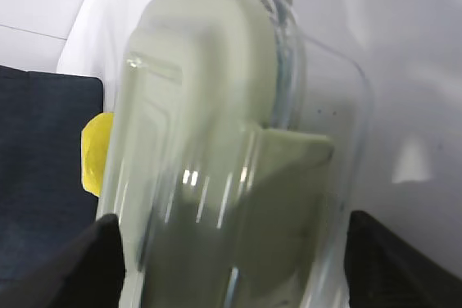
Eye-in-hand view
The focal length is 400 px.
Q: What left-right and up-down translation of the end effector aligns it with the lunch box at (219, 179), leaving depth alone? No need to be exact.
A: left 0 cm; up 3 cm
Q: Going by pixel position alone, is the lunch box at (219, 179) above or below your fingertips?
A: above
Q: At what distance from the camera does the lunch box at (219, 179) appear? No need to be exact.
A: around 9 cm
